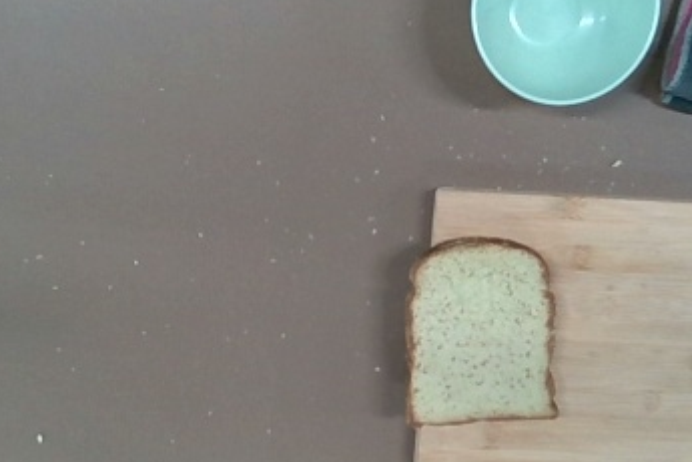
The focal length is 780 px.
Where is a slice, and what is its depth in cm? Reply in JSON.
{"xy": [482, 302], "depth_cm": 56.3}
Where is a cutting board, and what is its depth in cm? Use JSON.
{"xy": [646, 320], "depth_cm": 58.2}
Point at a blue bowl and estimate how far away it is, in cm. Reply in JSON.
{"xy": [566, 5], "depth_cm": 52.5}
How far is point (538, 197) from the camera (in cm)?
56.2
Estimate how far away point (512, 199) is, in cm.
56.2
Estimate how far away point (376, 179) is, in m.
0.576
